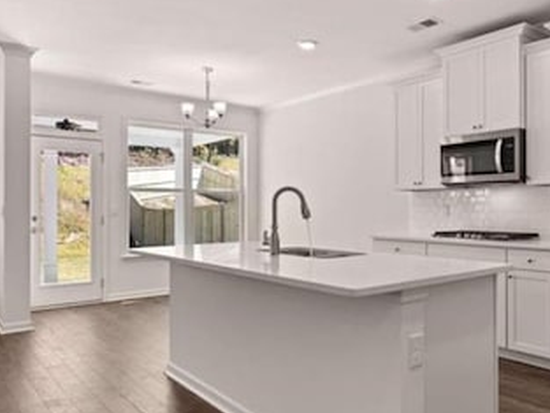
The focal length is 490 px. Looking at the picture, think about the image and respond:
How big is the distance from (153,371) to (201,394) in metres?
0.67

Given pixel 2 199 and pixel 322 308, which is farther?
pixel 2 199

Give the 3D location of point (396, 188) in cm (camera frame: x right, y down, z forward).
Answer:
(127, -18, 499)

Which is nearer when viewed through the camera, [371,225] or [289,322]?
[289,322]

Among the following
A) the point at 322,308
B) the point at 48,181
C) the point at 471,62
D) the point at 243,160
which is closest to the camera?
the point at 322,308

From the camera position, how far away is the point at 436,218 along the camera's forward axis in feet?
16.3

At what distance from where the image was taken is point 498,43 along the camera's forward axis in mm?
3790

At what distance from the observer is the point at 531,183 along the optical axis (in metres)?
3.66

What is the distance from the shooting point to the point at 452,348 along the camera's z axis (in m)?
2.06

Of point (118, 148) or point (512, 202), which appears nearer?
point (512, 202)

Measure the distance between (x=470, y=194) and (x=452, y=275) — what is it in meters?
2.93

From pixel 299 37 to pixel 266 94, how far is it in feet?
7.48

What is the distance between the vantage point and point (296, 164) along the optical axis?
22.9 ft

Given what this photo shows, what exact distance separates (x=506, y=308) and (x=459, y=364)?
1793 millimetres

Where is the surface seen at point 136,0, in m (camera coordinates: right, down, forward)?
(-0.97, -1.48, 3.70)

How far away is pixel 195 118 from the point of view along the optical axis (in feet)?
23.0

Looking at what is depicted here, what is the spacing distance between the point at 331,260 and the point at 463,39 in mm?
2813

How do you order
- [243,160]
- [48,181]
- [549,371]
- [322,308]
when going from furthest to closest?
[243,160] > [48,181] > [549,371] > [322,308]

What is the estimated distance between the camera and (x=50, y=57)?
17.1 feet

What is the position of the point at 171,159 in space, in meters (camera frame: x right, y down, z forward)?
(-1.37, -0.65, 6.98)

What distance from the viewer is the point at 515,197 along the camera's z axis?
4123mm

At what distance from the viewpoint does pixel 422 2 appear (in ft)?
11.5

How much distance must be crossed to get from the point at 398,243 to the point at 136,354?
2.45 m
